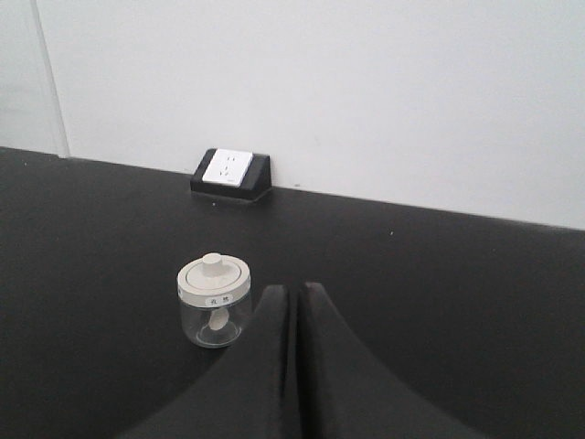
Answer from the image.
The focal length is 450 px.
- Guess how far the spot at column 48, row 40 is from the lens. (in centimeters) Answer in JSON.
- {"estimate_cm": 103.7}
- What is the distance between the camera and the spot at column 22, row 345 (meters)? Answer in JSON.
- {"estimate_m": 0.519}
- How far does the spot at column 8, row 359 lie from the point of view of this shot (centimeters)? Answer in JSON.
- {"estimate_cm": 49.8}
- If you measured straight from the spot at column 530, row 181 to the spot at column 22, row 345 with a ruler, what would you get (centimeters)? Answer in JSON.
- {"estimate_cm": 77.8}
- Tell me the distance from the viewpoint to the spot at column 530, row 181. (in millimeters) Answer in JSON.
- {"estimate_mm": 762}
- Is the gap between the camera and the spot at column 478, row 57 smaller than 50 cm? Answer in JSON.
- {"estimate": false}
